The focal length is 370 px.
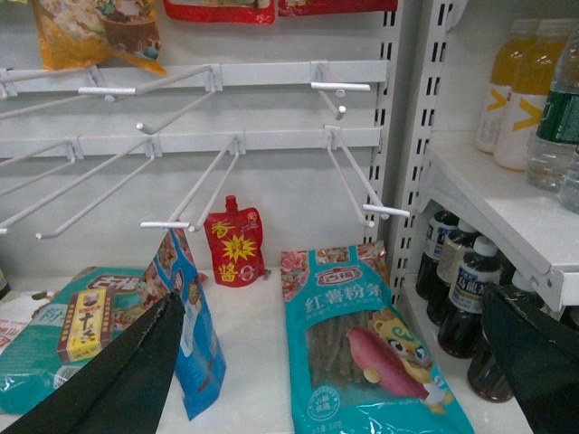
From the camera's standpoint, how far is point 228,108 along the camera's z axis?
1.827 feet

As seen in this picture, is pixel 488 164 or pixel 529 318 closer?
pixel 529 318

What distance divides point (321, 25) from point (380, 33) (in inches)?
3.47

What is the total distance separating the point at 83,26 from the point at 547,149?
23.04 inches

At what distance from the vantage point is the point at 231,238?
62.5 cm

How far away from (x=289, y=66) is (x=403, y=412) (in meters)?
0.470

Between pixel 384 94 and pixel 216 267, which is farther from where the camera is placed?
pixel 216 267

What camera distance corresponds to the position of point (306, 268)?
2.204ft

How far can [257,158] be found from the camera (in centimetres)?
60.5

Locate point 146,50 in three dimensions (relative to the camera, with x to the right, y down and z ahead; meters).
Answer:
(-0.194, -0.228, 0.468)

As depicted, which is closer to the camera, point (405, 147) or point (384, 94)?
point (384, 94)

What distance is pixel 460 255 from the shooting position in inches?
21.66

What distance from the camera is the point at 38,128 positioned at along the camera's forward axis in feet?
1.832

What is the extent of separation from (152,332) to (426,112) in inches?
23.64

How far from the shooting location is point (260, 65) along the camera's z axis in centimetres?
51.0

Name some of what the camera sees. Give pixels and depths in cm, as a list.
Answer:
- snack bags (362, 353): 47.1 cm

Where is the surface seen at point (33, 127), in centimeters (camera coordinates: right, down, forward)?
(-40.4, -15.3, 55.7)

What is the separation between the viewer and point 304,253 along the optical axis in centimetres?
69.9
